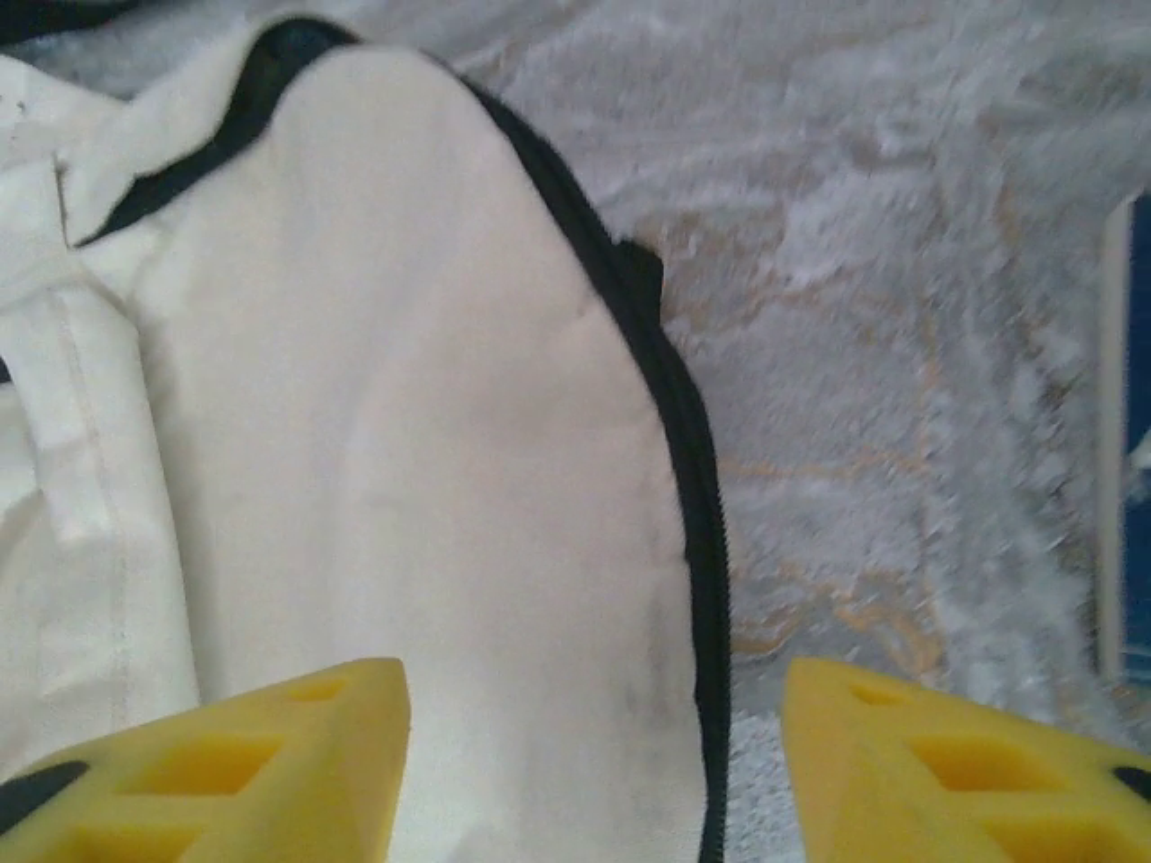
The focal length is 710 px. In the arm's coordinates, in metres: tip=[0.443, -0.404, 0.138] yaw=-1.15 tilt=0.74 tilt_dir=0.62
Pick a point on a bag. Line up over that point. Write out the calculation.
Bag: at (306, 405)
Where the gripper would land: (665, 663)
Error right in the picture: about -0.100 m
Error up in the picture: about 0.073 m
Picture right, in the arm's axes = (cos(yaw), sin(yaw)) = (cos(-1.15), sin(-1.15)) = (0.408, -0.913)
Picture up, in the arm's axes = (-sin(yaw), cos(yaw)) = (0.913, 0.408)
Move = error right * picture right + error up * picture up = -0.100 * (0.408, -0.913) + 0.073 * (0.913, 0.408) = (0.026, 0.121) m
Goal = tip + move = (0.443, -0.404) + (0.026, 0.121) = (0.469, -0.283) m
Distance to move = sqrt(0.026^2 + 0.121^2) = 0.124 m
Lined up before moving (within 0.02 m)? 0.124 >= 0.02, so no
